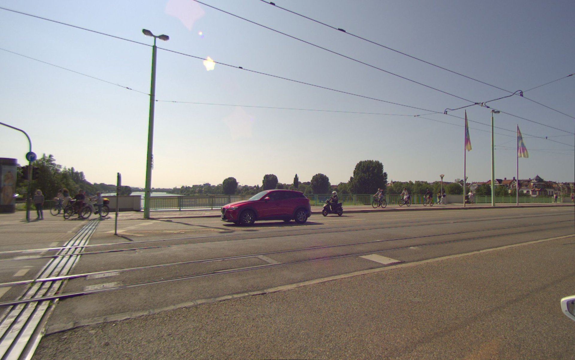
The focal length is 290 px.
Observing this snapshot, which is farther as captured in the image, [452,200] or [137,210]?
[452,200]

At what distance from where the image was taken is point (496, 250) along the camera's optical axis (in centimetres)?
685

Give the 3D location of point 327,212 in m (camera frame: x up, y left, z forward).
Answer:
(-1.87, -2.42, 19.07)

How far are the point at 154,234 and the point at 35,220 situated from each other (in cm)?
1091

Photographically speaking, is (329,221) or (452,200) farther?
(452,200)

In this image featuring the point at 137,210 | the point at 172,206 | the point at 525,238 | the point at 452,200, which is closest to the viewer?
the point at 525,238

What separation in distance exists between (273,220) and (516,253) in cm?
919

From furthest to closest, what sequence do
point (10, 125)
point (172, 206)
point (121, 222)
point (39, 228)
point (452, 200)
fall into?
1. point (452, 200)
2. point (172, 206)
3. point (10, 125)
4. point (121, 222)
5. point (39, 228)

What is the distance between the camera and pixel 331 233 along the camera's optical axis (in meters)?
9.04

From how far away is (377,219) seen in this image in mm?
13341

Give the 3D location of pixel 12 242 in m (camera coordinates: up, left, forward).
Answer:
(-1.47, 7.09, 7.54)

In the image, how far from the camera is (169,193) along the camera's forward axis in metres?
22.2

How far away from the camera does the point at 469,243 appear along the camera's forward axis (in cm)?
761

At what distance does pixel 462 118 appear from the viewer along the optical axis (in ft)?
103

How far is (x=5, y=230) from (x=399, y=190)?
104 feet

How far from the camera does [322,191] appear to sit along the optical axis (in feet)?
90.7

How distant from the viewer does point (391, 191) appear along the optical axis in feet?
106

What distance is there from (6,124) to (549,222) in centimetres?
2770

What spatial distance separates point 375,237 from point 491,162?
3362 cm

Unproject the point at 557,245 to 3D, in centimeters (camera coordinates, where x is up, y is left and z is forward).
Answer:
(-157, -688, 757)

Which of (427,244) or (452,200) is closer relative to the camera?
(427,244)

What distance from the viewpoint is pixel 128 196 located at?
2224cm

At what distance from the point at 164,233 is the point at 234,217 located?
3.50 meters
